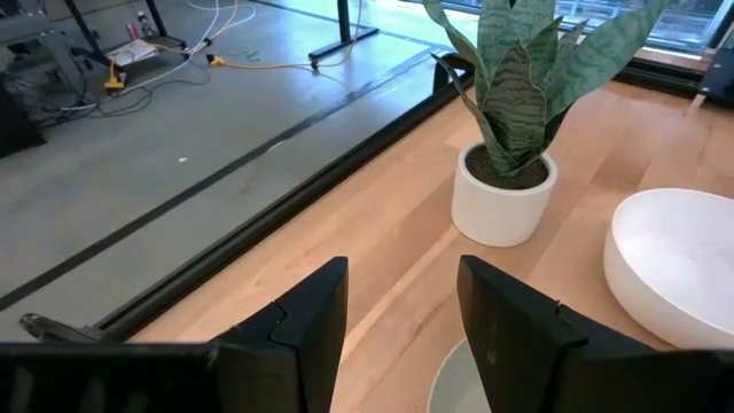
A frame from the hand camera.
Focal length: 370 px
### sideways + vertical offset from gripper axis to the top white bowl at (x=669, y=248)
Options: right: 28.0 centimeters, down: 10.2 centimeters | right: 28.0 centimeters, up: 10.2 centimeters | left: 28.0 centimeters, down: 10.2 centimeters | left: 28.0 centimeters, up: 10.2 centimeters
right: 28.0 centimeters, down: 10.2 centimeters

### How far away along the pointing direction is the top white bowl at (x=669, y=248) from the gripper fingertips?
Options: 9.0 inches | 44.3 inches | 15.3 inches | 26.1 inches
9.0 inches

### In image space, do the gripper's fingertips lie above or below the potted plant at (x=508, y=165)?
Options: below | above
below

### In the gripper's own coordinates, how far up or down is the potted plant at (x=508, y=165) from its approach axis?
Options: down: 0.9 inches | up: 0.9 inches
down: 0.9 inches

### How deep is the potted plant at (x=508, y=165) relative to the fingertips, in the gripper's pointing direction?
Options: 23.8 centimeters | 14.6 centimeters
23.8 centimeters

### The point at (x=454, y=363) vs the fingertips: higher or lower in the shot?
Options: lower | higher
lower

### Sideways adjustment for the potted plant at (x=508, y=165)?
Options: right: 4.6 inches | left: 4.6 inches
right: 4.6 inches

